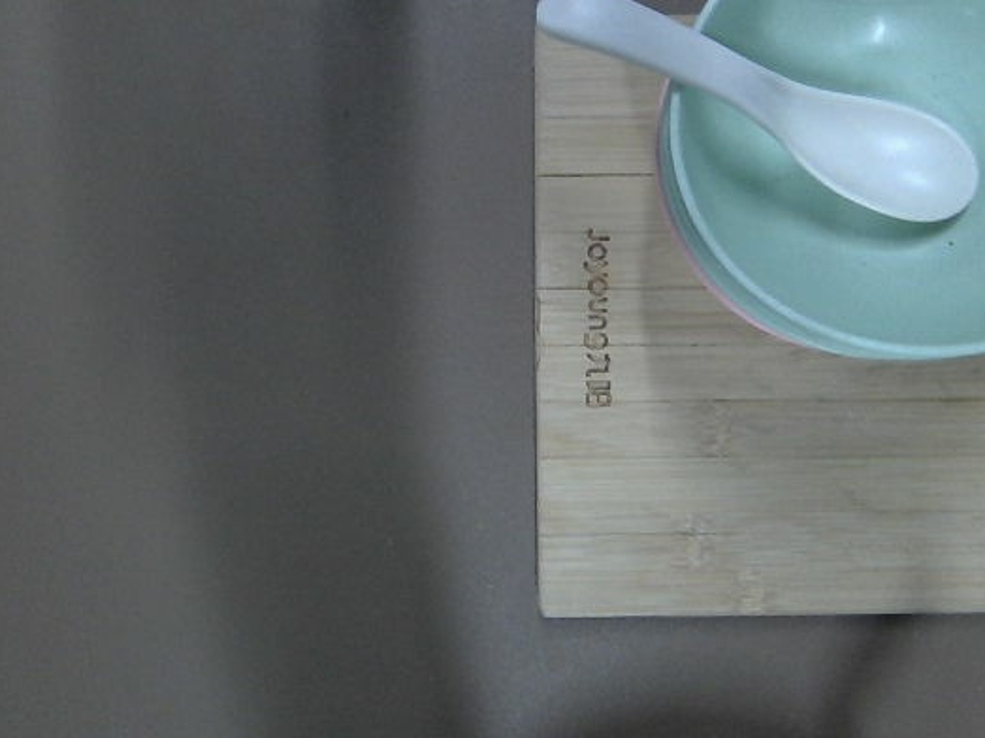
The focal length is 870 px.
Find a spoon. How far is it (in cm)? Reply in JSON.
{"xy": [888, 155], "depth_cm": 28.2}
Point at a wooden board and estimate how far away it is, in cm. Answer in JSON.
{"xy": [754, 475], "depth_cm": 35.1}
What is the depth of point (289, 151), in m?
0.359
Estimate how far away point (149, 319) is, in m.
0.360
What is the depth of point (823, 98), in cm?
27.7
